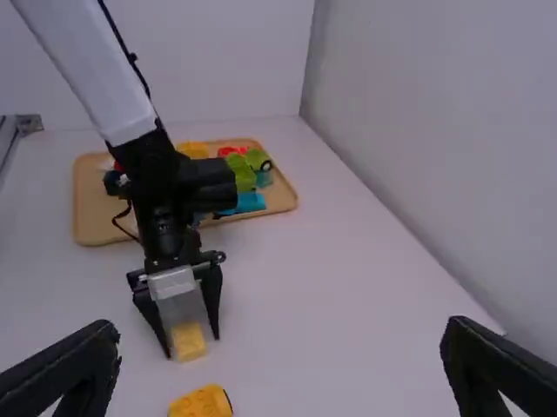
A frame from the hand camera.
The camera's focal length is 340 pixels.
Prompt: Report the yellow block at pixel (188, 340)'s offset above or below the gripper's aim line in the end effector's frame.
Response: 9.1in down.

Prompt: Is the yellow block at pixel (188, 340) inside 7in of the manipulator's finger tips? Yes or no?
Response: No.

